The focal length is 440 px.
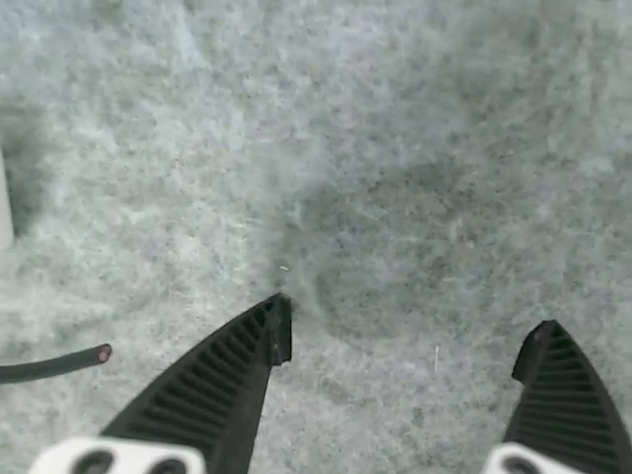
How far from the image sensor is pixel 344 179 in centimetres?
11.9

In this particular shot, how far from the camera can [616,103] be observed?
116 mm

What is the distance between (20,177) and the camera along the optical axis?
0.118 metres

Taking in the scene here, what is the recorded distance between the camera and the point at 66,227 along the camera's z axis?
0.120 m

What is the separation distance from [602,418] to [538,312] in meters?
0.046

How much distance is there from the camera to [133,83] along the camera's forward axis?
0.113 meters

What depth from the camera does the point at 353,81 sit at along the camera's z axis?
0.114 meters

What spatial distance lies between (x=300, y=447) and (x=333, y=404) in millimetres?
17

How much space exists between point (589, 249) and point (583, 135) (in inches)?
1.22

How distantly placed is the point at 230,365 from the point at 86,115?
7.4cm

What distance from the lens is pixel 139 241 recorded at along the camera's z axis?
0.121 metres

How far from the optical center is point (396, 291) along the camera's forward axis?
0.125 metres

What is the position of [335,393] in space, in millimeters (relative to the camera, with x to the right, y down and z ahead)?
(3, 46, 131)

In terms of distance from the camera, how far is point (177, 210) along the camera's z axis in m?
0.120

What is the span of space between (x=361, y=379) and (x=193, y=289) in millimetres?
55

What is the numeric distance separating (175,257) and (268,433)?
0.059 meters

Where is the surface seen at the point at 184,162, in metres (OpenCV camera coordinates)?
(-0.037, -0.020, 0.117)

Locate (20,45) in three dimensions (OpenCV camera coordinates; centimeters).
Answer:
(-7.6, -4.8, 11.1)
